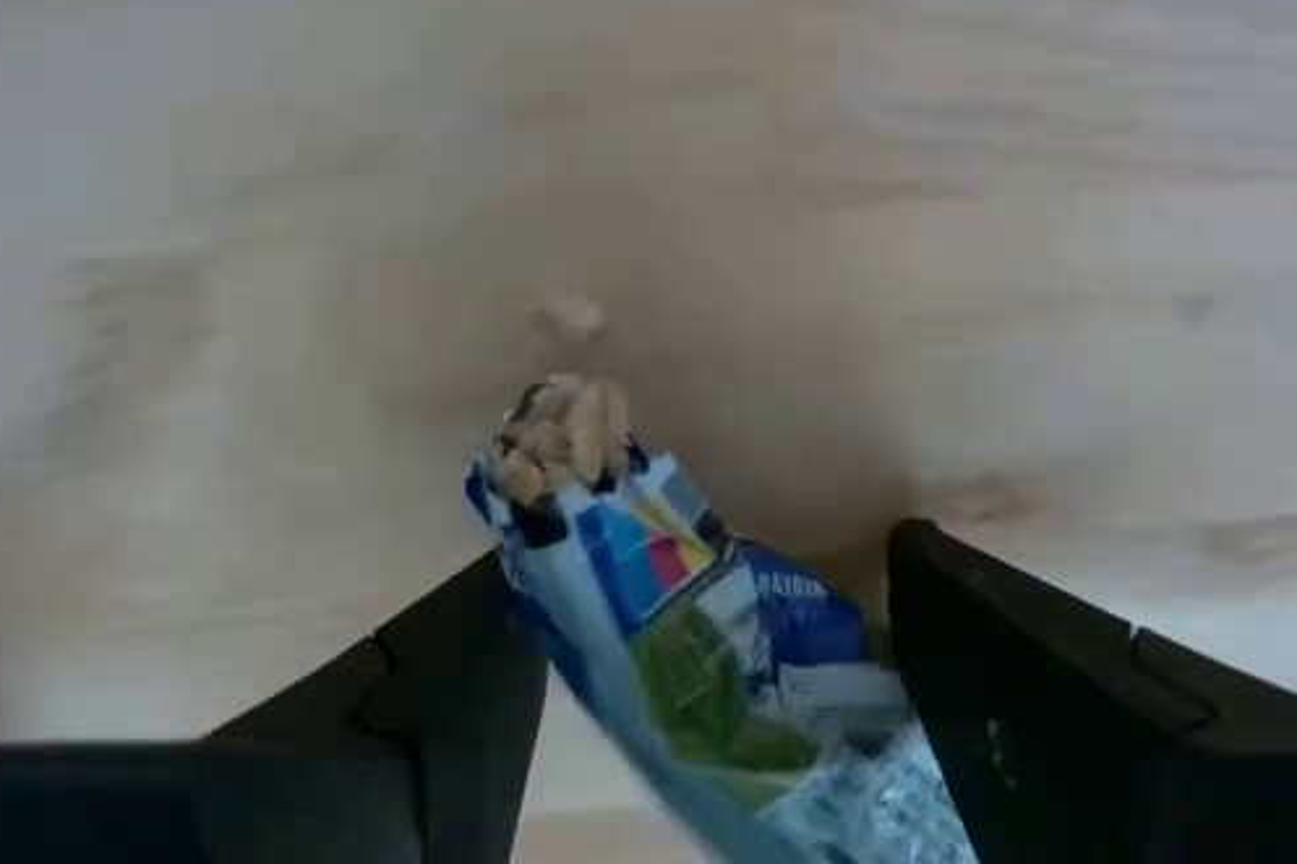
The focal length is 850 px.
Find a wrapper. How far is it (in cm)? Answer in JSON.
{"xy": [578, 552], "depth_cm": 8.1}
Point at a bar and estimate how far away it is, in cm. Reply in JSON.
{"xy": [682, 635], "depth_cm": 8.4}
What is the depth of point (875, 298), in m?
0.102
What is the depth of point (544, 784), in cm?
14.0
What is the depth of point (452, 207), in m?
0.096
